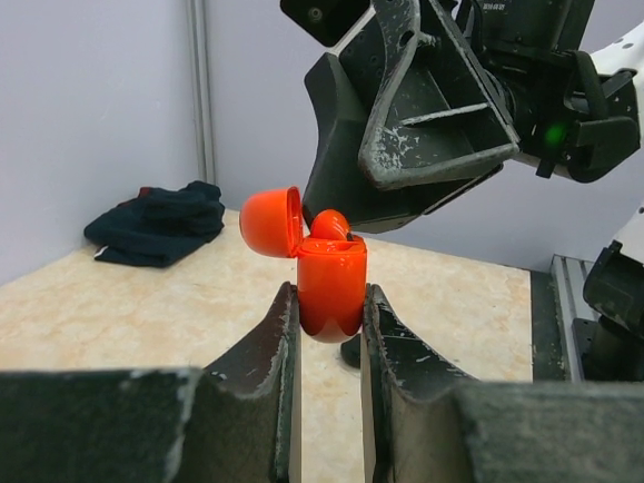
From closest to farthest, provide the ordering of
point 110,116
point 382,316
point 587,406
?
1. point 587,406
2. point 382,316
3. point 110,116

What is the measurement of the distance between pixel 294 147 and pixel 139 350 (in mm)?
518

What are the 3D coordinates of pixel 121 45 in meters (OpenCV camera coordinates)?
(-0.331, -0.325, 0.719)

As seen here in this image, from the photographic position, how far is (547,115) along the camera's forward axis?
0.275 m

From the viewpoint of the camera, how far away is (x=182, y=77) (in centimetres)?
86.7

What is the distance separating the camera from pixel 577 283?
2.237 feet

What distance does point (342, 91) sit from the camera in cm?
21.6

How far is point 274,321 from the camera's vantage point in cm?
11.0

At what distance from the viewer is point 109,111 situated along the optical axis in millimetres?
727

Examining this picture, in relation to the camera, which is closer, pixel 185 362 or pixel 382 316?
pixel 382 316

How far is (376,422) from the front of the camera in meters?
0.084

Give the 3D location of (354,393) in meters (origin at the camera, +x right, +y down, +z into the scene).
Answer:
(0.034, 0.160, 0.459)

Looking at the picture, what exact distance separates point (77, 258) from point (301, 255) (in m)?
0.694

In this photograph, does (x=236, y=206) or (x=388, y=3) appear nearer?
(x=388, y=3)

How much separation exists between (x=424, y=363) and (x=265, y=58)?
85.2 cm

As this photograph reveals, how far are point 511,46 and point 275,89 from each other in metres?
0.668

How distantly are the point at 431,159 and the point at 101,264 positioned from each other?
2.147 feet

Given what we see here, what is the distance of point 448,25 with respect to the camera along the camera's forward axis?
0.637 ft

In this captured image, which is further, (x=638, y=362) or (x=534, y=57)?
(x=638, y=362)

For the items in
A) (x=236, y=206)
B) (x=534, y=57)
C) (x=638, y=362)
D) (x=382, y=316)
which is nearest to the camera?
(x=382, y=316)

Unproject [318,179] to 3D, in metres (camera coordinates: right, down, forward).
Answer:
(-0.001, -0.024, 0.173)

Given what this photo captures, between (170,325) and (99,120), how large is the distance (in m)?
0.384

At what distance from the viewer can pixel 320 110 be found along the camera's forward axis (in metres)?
0.222
